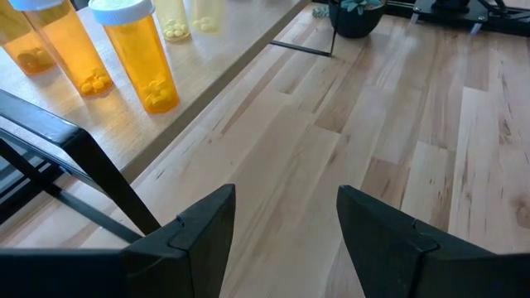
What's the hand-relative offset to the orange medicine bottle at (124,16)? Give it in centimeters. Return JSON. Count right and down and forward as positive.
=> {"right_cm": -8.1, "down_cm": -7.3, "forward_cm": 5.1}
